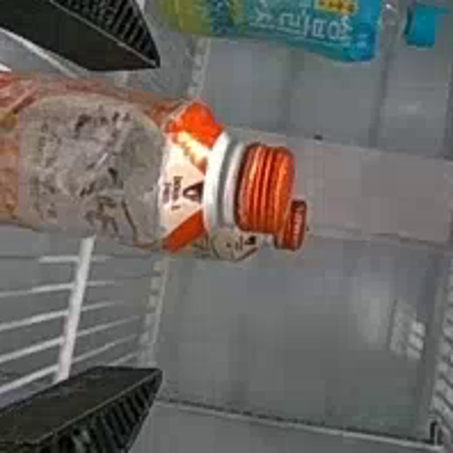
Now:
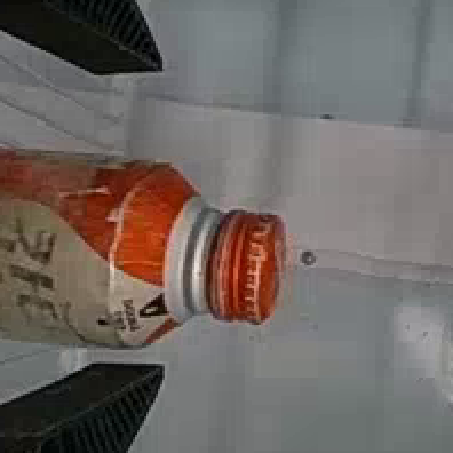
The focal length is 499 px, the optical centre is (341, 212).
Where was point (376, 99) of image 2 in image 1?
[349, 128]
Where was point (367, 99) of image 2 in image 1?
[343, 128]
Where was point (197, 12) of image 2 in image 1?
[235, 64]
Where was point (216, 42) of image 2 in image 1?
[247, 85]
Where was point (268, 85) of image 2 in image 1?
[280, 116]
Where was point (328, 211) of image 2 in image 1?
[318, 198]
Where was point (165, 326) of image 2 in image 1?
[250, 250]
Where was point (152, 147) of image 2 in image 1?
hidden
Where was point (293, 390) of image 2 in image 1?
[292, 308]
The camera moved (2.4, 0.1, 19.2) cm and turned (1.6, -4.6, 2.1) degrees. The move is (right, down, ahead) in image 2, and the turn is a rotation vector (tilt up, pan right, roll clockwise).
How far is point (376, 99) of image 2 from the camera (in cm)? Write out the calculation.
Same point in image 1: (349, 128)
Lens distortion: small
Corrected for the turn = (349, 128) rotated by (-1.6, 4.6, -2.1) degrees = (386, 141)
Parallax in y = 141 - 99 = 42 px
Pixels from centre = 141 - 212 = -71 px
Depth = (focal length * move down - pixels from centre * move ahead) / parallax = (499 * 0.1 - (-71) * 19.2) / 42 = (49.9 - (-1363.2)) / 42 = 1413.1 / 42 = 33.6 cm
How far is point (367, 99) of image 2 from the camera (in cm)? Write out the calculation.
Same point in image 1: (343, 128)
Lens distortion: small
Corrected for the turn = (343, 128) rotated by (-1.6, 4.6, -2.1) degrees = (380, 141)
Parallax in y = 141 - 99 = 42 px
Pixels from centre = 141 - 212 = -71 px
Depth = (focal length * move down - pixels from centre * move ahead) / parallax = (499 * 0.1 - (-71) * 19.2) / 42 = (49.9 - (-1363.2)) / 42 = 1413.1 / 42 = 33.6 cm
